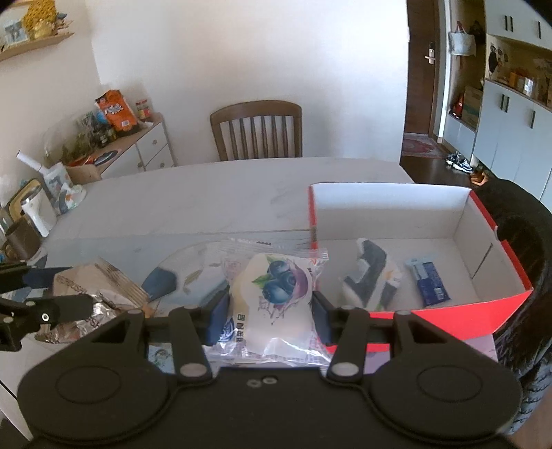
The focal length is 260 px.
> What depth would a depth sensor at the camera report for pixel [249, 352] (m)? Leave out the unit.
0.121
> Next, the distance between pixel [101, 228] and pixel [214, 263]. In m, please. Leave out the unit.
0.356
> Estimate how far from the lens pixel [464, 258] is. In m, please. Leave out the unit.
0.346
> Can you estimate how far pixel [118, 188] is from pixel [464, 258] (m)? Leave out the unit.
0.893
> Now find how far pixel [382, 144] is from pixel [287, 349]. In m, please. Leave out the unit.
1.386
> For this image, determine the depth of pixel [382, 144]. In m, please. Leave out the unit.
1.243
